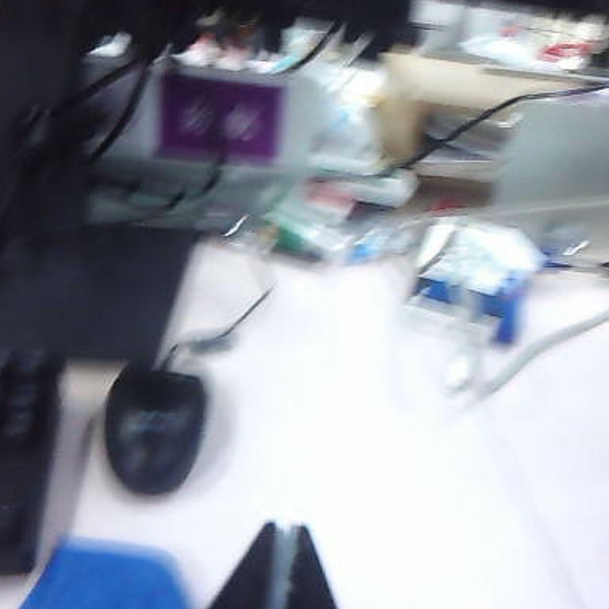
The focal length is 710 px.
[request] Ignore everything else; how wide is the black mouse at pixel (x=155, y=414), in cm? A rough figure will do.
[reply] 6
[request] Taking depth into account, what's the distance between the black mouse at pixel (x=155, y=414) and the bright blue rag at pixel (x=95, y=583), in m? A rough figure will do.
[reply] 0.10
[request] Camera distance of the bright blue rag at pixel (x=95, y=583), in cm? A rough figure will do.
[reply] 34
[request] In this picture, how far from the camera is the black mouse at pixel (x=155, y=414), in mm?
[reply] 417
